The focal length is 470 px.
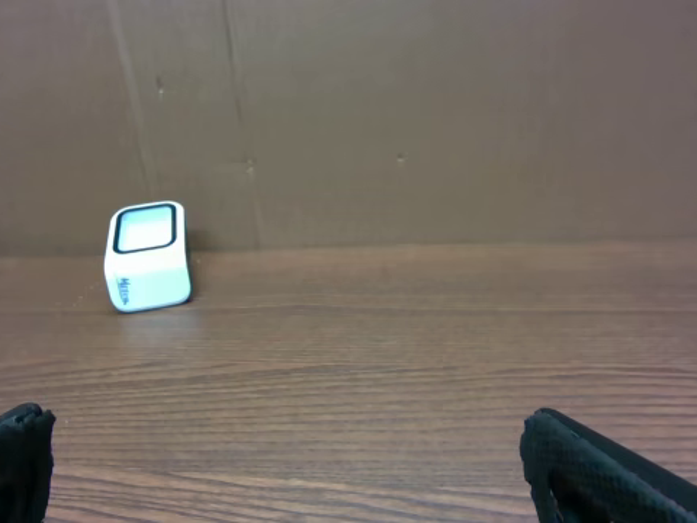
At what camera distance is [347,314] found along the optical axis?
0.487m

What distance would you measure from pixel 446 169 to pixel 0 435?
565mm

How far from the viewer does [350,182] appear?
1.987 feet

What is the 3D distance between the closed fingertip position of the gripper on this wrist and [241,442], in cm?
26.9

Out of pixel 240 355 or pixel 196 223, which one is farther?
pixel 196 223

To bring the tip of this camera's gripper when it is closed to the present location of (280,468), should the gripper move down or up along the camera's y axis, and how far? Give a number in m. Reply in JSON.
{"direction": "down", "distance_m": 0.105}

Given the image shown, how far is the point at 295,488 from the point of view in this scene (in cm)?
30.0

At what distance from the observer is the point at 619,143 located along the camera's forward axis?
1.855ft

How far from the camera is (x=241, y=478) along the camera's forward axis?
30.7cm

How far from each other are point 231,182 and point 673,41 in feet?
1.686

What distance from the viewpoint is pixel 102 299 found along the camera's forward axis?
53.9 centimetres

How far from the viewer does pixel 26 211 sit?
25.93 inches

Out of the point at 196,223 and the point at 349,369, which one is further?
the point at 196,223

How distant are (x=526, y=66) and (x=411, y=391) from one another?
382 millimetres

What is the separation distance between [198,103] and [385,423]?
1.457 ft

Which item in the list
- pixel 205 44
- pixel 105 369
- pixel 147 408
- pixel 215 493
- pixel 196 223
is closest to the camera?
pixel 215 493

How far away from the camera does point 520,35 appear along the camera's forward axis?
1.714 ft

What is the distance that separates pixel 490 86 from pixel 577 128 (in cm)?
11.1

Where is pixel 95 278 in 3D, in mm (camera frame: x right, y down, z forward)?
(-337, 22, 595)

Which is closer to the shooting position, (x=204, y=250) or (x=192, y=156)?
(x=192, y=156)

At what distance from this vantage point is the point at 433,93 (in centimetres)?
55.3

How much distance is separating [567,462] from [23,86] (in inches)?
28.72

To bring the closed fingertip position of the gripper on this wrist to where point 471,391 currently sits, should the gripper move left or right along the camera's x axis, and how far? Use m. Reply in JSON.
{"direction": "right", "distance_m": 0.104}

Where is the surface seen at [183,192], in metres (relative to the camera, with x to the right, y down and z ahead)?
(-0.227, -0.095, 0.627)

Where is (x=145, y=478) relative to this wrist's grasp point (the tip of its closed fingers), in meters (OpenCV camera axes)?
(-0.128, 0.114, 0.214)

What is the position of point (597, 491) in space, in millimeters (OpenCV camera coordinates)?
(39, 36, 78)

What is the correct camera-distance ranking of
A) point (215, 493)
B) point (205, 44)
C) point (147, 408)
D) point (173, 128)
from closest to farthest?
1. point (215, 493)
2. point (147, 408)
3. point (205, 44)
4. point (173, 128)
